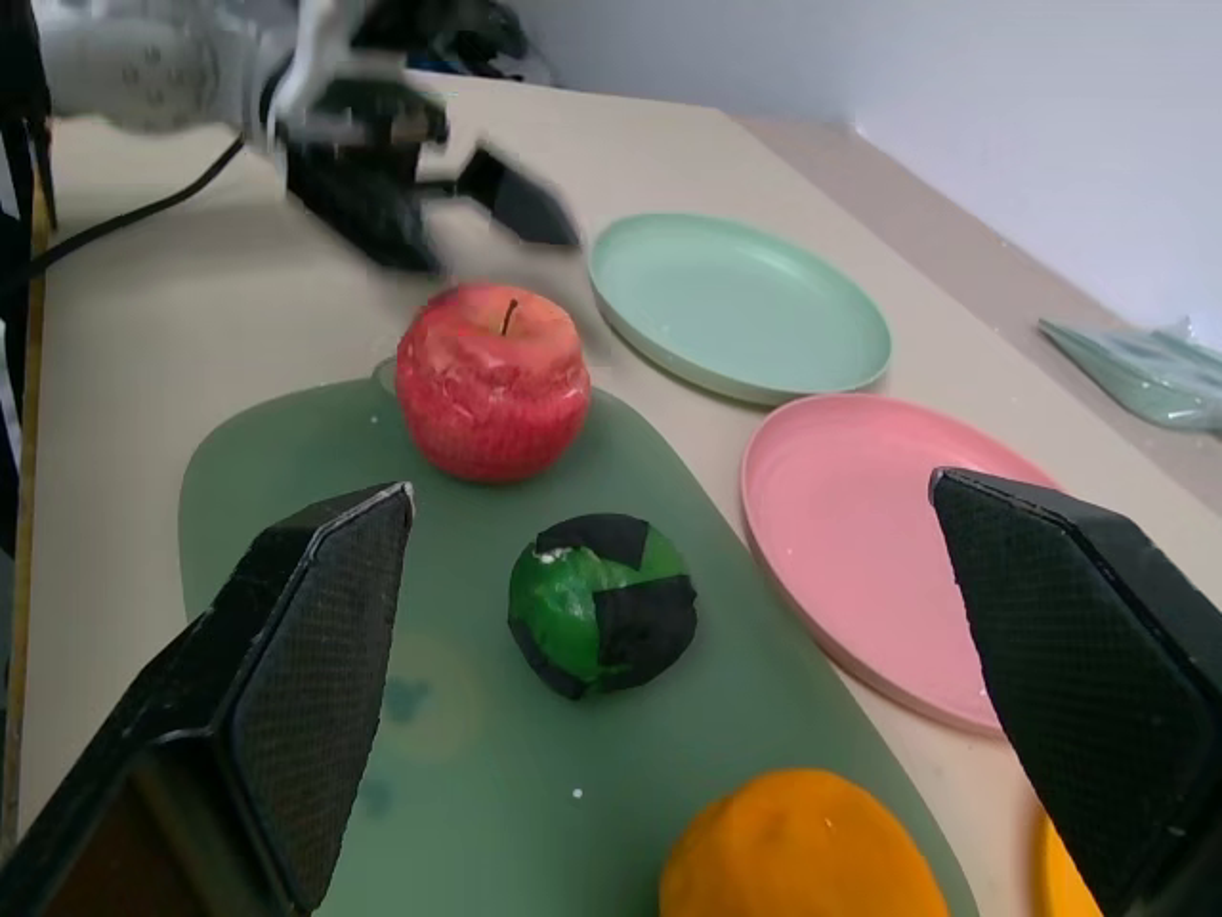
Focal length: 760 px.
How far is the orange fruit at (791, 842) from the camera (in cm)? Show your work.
True size: about 6.1 cm
Opposite edges: (676, 842), (913, 842)
Apparent size = 913 - 676 = 237 px
Distance from the camera = focal length * true size / apparent size = 760 * 6.1 / 237 = 19.6 cm
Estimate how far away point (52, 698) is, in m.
0.218
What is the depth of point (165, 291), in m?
0.359
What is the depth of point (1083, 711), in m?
0.071
